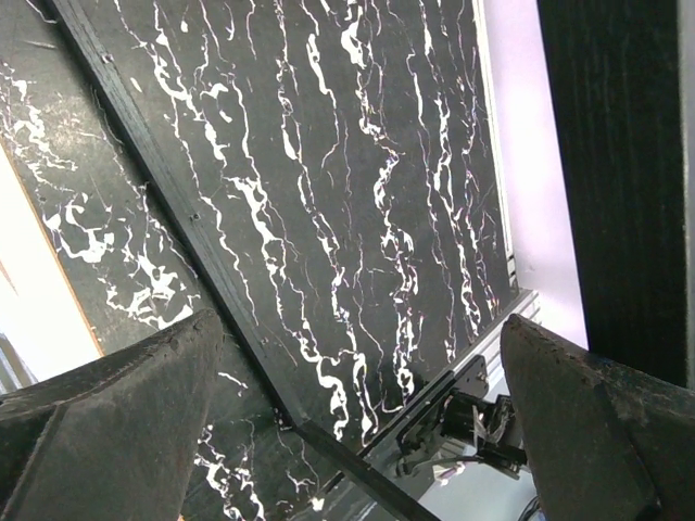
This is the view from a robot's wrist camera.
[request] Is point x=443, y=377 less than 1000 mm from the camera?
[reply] Yes
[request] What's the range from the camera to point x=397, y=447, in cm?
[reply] ~57.5 cm
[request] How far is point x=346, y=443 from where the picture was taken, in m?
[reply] ~0.511 m
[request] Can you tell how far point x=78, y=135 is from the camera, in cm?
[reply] ~30.8 cm
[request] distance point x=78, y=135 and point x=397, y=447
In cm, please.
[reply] ~47.4 cm
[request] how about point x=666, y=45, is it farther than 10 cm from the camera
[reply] No
